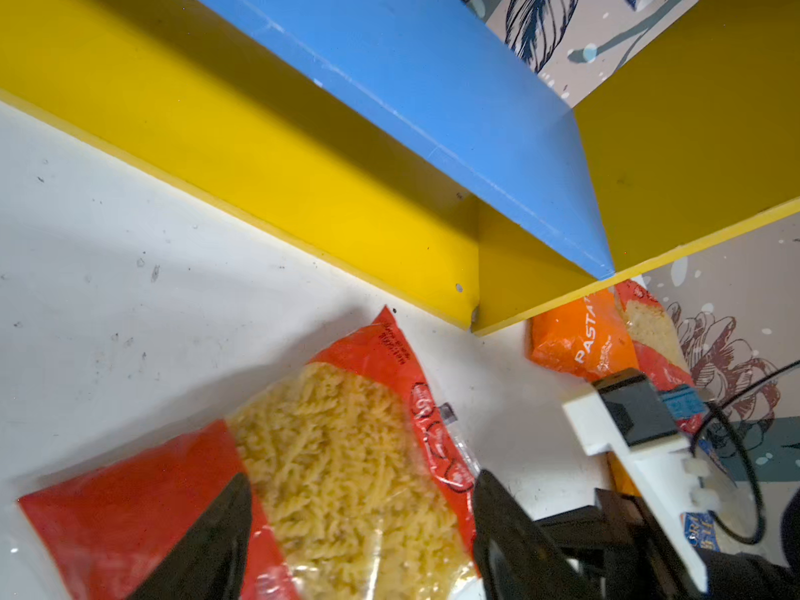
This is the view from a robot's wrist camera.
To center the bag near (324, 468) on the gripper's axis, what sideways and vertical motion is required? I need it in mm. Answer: Shift 19mm left and 80mm down.
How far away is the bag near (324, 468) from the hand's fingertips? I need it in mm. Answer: It measures 106mm.
